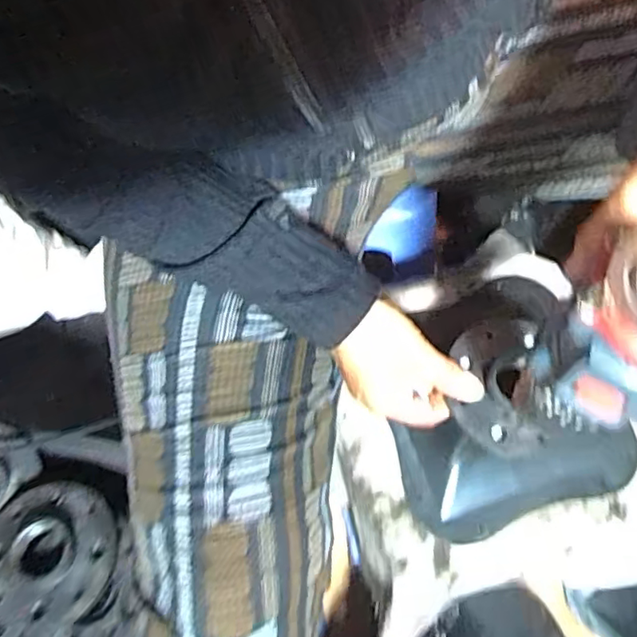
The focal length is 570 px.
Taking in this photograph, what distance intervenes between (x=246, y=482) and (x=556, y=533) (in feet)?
0.839

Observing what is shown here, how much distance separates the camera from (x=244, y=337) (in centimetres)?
39.0

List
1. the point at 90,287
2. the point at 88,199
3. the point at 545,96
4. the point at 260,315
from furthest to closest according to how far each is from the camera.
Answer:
1. the point at 90,287
2. the point at 545,96
3. the point at 260,315
4. the point at 88,199

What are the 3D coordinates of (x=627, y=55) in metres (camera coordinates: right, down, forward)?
(0.227, -0.195, 0.414)

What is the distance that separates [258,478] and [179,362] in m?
0.089

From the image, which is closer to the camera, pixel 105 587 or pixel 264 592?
pixel 264 592

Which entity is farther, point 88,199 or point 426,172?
point 426,172

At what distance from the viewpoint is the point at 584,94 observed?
43.7 centimetres

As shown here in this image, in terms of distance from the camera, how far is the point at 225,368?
0.382 meters

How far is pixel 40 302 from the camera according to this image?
2.398 feet

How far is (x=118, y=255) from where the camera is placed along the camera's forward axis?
0.426 metres

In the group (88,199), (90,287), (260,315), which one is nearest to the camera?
(88,199)

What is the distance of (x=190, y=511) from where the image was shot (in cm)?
36.0

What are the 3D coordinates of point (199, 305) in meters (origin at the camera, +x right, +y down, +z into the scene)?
(-0.083, -0.011, 0.394)

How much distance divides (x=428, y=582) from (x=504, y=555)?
62mm

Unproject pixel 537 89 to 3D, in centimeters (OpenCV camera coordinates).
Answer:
(17.5, -18.6, 45.1)

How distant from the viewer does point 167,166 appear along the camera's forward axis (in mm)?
354

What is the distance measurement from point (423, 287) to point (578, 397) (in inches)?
11.02

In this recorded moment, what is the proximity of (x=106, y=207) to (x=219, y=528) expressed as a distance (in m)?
0.208

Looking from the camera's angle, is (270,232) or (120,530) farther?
(120,530)

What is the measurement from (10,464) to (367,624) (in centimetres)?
41.8

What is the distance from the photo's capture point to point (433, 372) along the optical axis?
403 millimetres

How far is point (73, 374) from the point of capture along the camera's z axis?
2.454 ft
